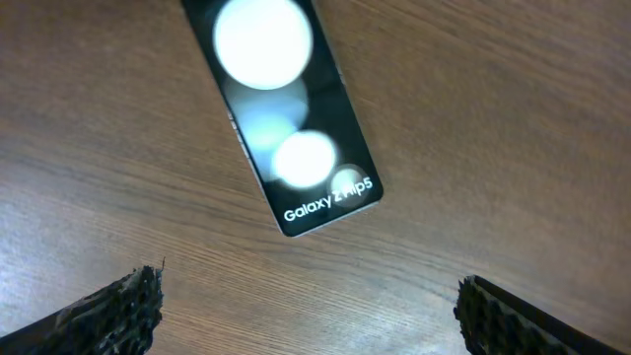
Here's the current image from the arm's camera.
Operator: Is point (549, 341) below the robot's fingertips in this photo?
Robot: Yes
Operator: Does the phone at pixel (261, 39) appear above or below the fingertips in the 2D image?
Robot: Above
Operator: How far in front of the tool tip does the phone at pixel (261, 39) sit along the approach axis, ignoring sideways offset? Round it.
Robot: 13 cm
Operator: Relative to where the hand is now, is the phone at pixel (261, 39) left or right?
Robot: Left
